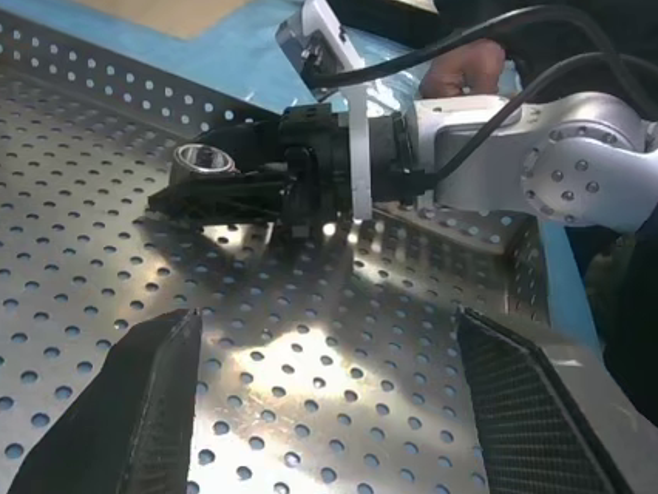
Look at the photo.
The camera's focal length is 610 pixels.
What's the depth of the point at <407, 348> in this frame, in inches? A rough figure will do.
11 inches
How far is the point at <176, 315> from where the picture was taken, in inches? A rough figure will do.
4 inches
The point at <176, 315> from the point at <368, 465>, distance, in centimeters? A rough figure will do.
16 centimeters
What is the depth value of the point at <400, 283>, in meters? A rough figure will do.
0.34 meters
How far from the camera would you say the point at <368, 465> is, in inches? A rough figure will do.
9 inches
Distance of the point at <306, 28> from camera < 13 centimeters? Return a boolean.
false
